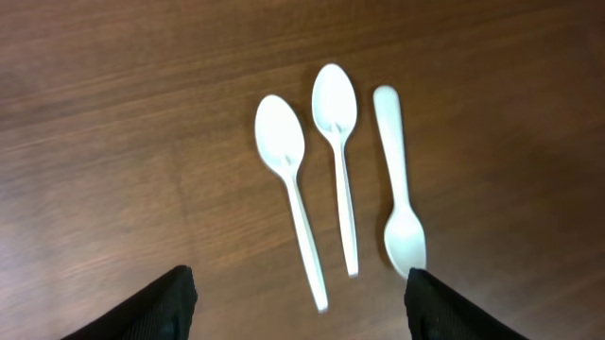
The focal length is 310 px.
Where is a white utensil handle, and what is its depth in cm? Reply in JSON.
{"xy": [301, 222], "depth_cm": 23.9}
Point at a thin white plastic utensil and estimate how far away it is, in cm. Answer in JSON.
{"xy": [278, 131], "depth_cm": 24.0}
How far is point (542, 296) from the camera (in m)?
0.256
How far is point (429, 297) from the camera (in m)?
0.077
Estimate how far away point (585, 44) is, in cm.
31.0
